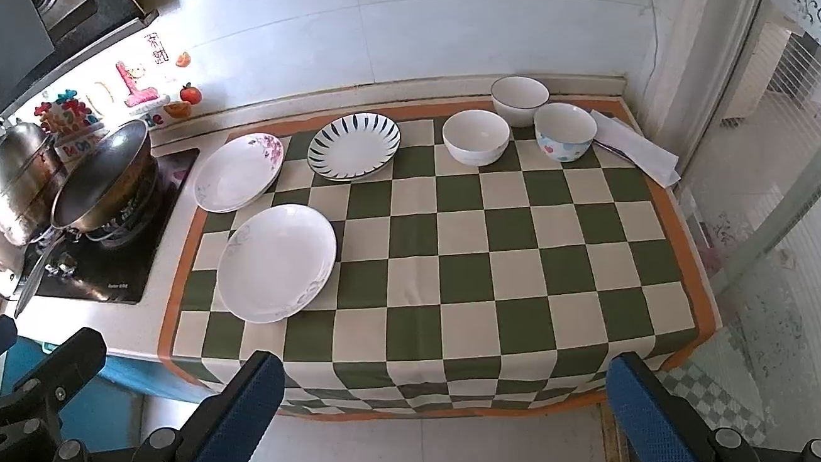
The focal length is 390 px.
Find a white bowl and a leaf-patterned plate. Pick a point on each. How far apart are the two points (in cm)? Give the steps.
White bowl: at (477, 135), depth ~ 72.3 cm
Leaf-patterned plate: at (351, 146), depth ~ 74.8 cm
Difference across the image ~ 24.8 cm
Depth difference = 74.8 - 72.3 = 2.5 cm
Straight-line distance = sqrt(difference across the image**2 + depth difference**2) = sqrt(24.8**2 + 2.5**2) = 24.9 cm
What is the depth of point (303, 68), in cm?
74.1
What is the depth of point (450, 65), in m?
0.764
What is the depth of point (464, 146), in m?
0.711
